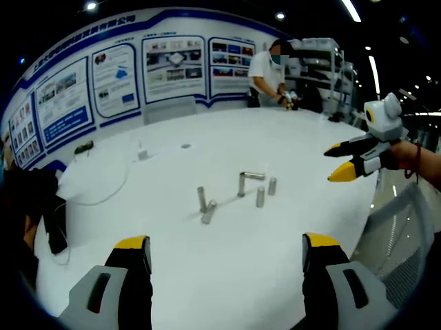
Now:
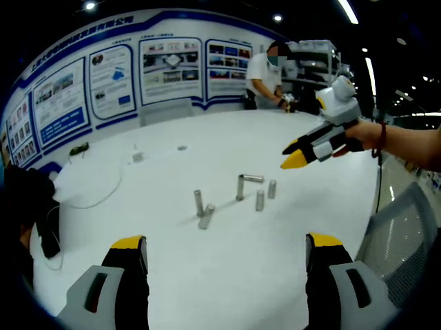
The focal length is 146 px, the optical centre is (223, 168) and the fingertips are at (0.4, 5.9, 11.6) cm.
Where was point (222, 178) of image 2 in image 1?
[225, 175]
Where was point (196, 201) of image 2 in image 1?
[199, 198]
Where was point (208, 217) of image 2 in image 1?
[211, 212]
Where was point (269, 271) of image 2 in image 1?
[268, 266]
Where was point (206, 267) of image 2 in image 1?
[207, 261]
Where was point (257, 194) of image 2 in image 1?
[258, 191]
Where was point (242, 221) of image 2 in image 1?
[243, 216]
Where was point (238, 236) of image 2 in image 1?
[239, 230]
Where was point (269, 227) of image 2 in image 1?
[268, 223]
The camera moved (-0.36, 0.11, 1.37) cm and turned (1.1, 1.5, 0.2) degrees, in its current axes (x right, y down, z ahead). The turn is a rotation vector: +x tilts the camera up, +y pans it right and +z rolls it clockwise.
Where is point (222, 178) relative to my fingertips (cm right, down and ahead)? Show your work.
In image 1: (225, 175)
Lens distortion: small
Corrected for the turn = (225, 175) rotated by (-1.1, -1.5, -0.2) degrees = (221, 178)
Shift in x = 221 - 222 = -1 px, too small to triangulate
Estimated depth ≈ 37.2 cm
Right of the camera = (x - centre x) × depth / focal length = (222 - 223) × 37.2 / 146 = -0.3 cm
Down from the camera = (y - centre y) × depth / focal length = (178 - 168) × 37.2 / 146 = 2.5 cm
From the fingertips = (right, down, depth) - fingertips = (-0.3, 2.5, 37.2) - (0.4, 5.9, 11.6) = (-0.7, -3.4, 25.6) cm
Is that point where the fingertips would close? no
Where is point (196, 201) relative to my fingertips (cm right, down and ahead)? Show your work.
In image 1: (199, 198)
Lens distortion: small
Corrected for the turn = (199, 198) rotated by (-1.1, -1.5, -0.2) degrees = (195, 201)
Shift in x = 195 - 196 = -1 px, too small to triangulate
Estimated depth ≈ 24.4 cm
Right of the camera ≈ -4.6 cm
Down from the camera ≈ 5.7 cm
From the fingertips = (right, down, depth) - fingertips = (-4.6, 5.7, 24.4) - (0.4, 5.9, 11.6) = (-5.0, -0.2, 12.8) cm
Is that point where the fingertips would close? no
